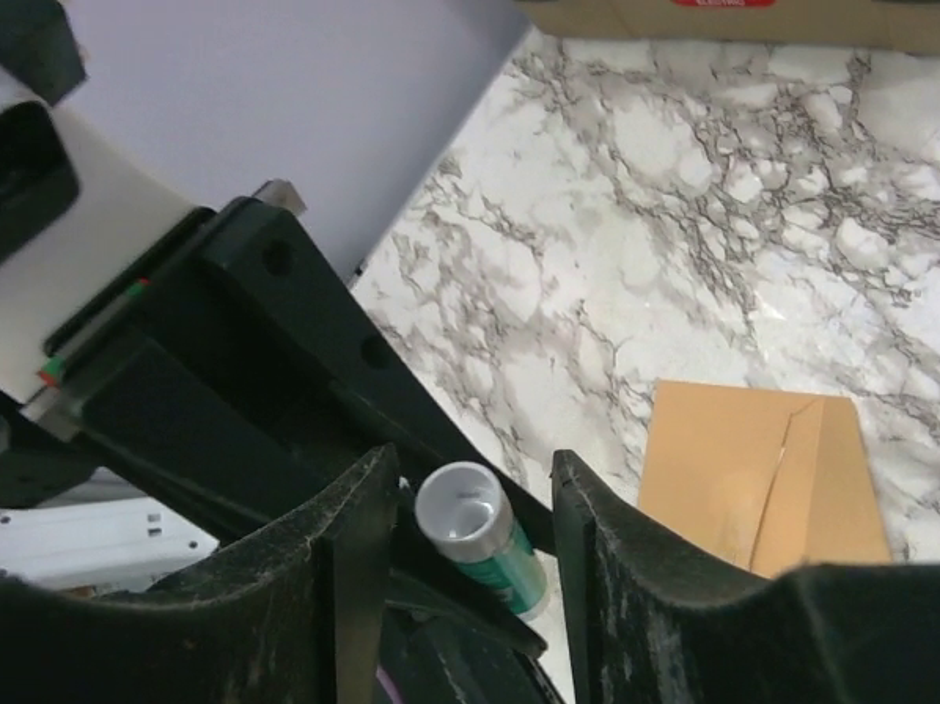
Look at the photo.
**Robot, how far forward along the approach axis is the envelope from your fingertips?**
12.7cm

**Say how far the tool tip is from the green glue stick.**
1.3cm

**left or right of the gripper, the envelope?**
right

